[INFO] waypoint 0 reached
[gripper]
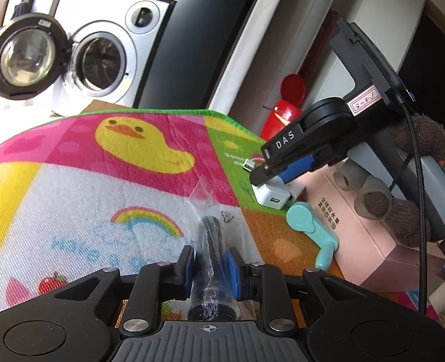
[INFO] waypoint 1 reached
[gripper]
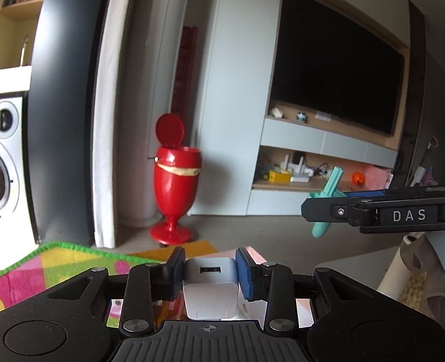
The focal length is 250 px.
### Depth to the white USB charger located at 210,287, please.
Roughly 0.119 m.

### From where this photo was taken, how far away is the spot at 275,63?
Roughly 1.660 m.

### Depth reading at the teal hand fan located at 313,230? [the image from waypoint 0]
Roughly 0.252 m.

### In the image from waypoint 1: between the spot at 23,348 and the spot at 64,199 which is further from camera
The spot at 64,199.

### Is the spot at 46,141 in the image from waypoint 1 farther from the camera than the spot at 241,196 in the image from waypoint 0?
Yes.

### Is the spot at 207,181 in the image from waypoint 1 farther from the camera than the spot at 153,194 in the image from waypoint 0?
Yes.

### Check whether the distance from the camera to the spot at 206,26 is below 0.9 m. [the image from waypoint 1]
No.

